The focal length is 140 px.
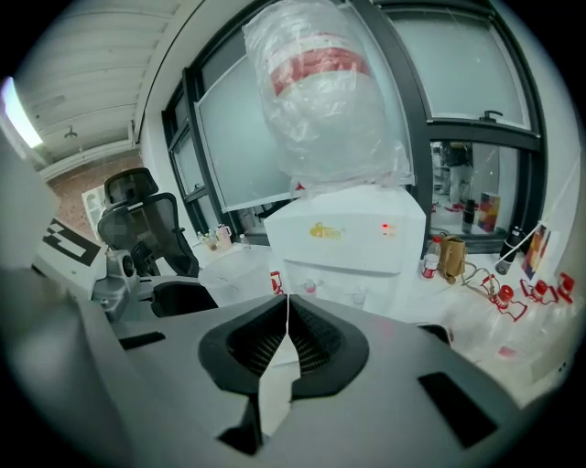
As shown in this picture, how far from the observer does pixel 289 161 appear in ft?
0.88

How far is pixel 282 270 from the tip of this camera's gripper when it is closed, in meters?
0.24

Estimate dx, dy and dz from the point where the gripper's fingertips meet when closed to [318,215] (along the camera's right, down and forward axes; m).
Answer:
(0.050, -0.078, 0.115)

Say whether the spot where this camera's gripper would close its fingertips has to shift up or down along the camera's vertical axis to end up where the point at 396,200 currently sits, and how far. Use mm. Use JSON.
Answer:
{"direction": "up", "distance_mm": 102}

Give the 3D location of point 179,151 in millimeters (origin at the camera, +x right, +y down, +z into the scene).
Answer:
(-1569, -1103, 1447)

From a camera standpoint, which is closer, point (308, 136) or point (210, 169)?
point (308, 136)

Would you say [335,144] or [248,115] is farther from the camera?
[248,115]

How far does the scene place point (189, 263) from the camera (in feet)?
2.86

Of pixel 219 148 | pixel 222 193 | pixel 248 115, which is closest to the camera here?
pixel 248 115

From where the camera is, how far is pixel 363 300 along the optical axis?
22.8cm

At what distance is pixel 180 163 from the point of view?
1.53 meters

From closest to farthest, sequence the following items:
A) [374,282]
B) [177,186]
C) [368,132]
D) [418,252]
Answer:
[418,252], [368,132], [374,282], [177,186]

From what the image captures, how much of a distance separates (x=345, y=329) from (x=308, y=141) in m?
0.26

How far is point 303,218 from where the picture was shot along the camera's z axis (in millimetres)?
240

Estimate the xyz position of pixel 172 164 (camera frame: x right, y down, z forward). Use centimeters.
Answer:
(-172.6, -96.3, 151.8)

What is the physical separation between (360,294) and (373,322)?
19.9 centimetres

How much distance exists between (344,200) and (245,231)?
1434mm

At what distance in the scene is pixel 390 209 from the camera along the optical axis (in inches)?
6.82

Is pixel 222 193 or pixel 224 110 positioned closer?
pixel 224 110

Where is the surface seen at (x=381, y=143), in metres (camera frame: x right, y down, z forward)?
(0.160, -0.156, 0.199)

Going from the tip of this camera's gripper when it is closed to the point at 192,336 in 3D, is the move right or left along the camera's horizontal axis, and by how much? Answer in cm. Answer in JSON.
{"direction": "left", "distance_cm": 3.8}

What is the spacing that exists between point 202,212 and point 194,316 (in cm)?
221.1

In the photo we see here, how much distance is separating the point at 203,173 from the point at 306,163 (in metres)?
1.40

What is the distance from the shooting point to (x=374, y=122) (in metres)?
0.18

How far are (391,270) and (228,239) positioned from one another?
143.8 centimetres

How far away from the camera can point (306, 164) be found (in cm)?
24.6

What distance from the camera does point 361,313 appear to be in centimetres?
7.3
